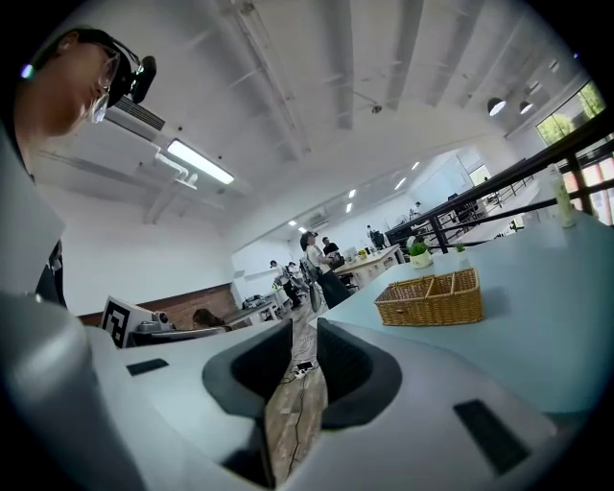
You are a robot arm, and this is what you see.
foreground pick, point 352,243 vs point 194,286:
point 194,286
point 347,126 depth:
8.9 feet
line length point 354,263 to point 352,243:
9.4 feet
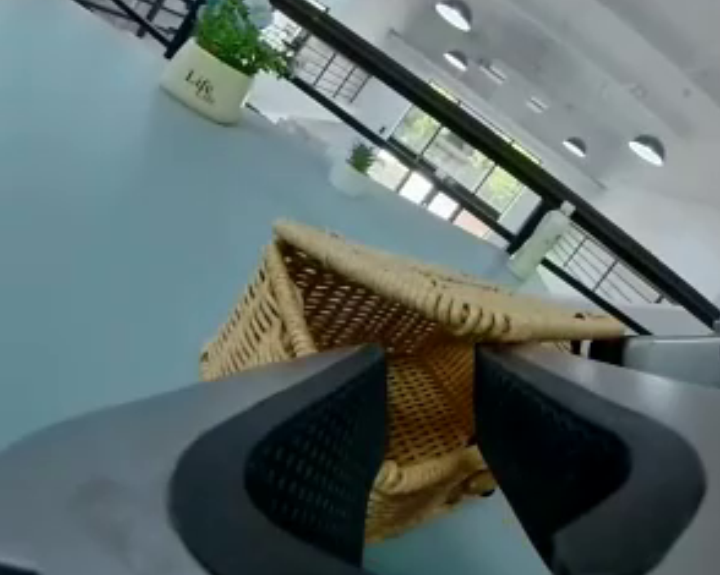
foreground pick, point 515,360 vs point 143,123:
point 515,360
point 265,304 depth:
0.5 feet
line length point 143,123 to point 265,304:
1.1 feet
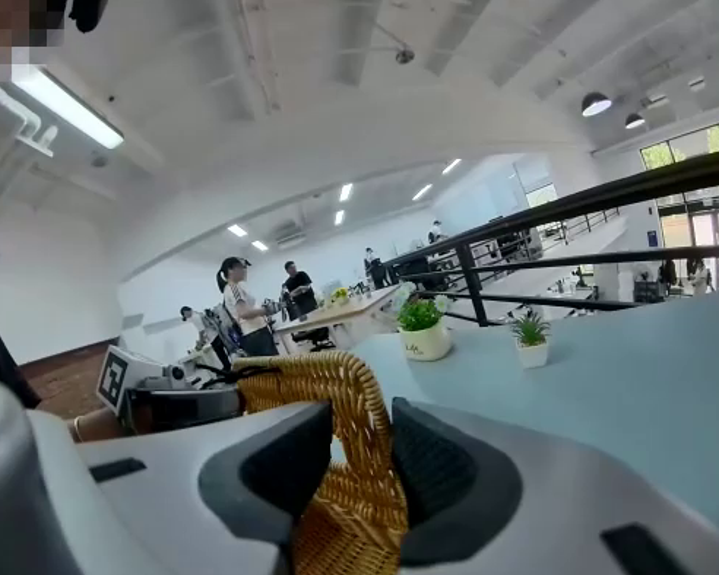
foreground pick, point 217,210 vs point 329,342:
point 217,210
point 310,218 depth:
16.2 feet
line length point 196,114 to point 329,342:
12.2 feet
